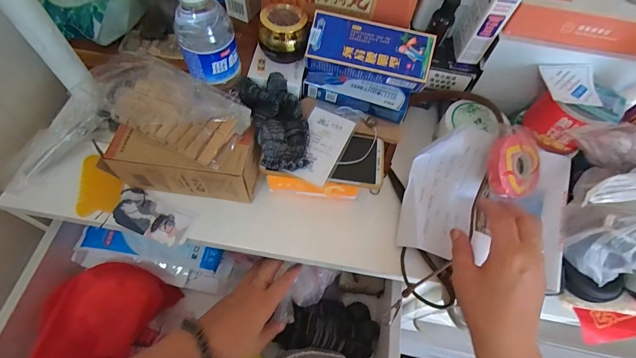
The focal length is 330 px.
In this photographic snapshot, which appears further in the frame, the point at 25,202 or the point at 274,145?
the point at 25,202

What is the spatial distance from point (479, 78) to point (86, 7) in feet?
1.712

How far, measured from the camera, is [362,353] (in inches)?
19.47

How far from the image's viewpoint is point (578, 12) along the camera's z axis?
389mm

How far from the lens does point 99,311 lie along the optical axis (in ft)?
1.418

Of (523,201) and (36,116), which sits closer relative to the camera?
(523,201)

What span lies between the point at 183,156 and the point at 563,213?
459mm

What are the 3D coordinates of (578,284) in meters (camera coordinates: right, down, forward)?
(0.313, 0.127, 0.399)

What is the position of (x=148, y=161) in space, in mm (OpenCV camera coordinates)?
(-203, -21, 396)

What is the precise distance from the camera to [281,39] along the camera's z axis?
1.391ft

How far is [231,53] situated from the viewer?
376 millimetres

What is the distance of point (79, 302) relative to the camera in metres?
0.429

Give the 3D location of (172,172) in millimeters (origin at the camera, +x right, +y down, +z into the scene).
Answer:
(-174, -8, 399)

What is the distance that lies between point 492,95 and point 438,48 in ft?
0.351

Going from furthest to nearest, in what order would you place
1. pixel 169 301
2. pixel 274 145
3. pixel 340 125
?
pixel 169 301 > pixel 340 125 > pixel 274 145

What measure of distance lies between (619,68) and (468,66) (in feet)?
0.590

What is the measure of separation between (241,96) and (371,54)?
17.1 centimetres

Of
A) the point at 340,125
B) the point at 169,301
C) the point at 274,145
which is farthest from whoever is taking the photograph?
the point at 169,301

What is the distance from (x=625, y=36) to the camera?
15.65 inches

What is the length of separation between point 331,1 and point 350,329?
46.0cm

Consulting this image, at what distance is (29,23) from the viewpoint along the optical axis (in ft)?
1.063

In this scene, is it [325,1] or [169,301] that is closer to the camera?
[325,1]

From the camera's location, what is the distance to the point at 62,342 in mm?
409
